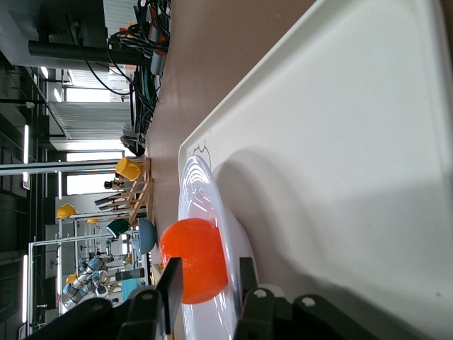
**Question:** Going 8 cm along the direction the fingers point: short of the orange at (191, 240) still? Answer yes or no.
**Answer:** no

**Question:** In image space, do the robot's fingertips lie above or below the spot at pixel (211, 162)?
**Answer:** below

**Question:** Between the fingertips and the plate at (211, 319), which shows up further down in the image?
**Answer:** the plate at (211, 319)

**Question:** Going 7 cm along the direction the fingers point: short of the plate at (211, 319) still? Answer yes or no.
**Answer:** yes

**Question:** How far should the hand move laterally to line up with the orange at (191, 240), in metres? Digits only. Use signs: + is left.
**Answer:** 0.017

